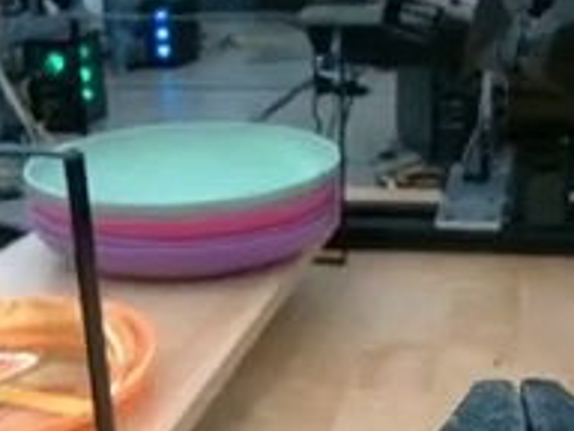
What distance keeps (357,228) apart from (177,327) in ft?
0.94

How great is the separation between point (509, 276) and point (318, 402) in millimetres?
230

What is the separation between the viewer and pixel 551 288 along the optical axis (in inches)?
26.37

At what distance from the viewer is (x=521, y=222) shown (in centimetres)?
75.5

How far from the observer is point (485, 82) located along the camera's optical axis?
0.72 meters

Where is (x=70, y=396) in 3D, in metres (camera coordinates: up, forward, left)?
(-0.081, 0.443, 0.094)

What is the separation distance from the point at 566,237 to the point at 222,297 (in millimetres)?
305

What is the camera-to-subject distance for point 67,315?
0.50m

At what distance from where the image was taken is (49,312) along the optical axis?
50.7 cm

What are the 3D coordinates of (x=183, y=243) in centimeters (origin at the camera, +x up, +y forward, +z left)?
(-1.7, 56.6, 5.6)

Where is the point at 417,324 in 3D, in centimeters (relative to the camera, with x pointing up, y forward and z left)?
(-7.1, 62.6, -8.6)

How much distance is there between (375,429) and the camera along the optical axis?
0.50 m

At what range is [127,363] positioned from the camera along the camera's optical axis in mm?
463

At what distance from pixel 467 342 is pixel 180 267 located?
0.18 metres

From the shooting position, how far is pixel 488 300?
65.8 cm

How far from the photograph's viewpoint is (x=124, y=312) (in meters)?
0.49
